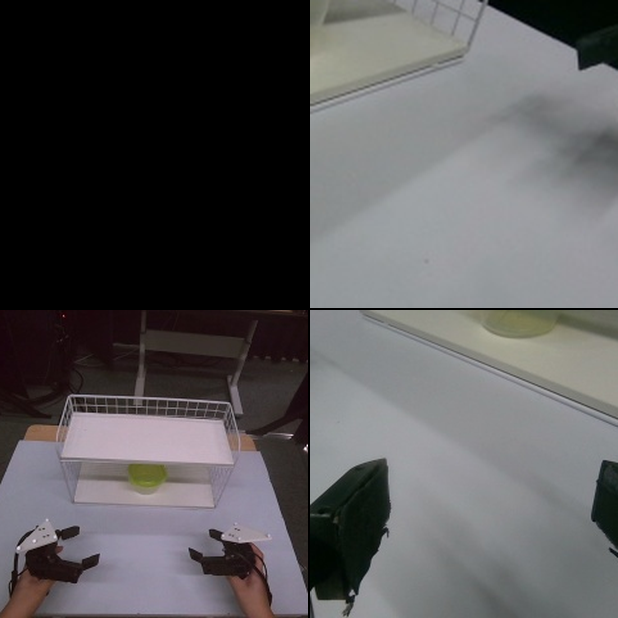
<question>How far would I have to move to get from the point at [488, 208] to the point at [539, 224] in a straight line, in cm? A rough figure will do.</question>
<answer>3 centimeters</answer>
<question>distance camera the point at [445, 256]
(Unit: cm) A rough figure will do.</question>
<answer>22 centimeters</answer>
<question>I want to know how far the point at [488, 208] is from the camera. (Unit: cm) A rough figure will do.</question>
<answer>26 centimeters</answer>
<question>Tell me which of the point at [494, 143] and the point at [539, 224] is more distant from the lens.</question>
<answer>the point at [494, 143]</answer>
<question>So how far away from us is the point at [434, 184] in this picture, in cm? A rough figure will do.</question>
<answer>26 centimeters</answer>
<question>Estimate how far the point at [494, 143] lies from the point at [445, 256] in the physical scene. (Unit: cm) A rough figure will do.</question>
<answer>13 centimeters</answer>
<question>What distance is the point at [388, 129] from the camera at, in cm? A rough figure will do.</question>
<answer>29 centimeters</answer>
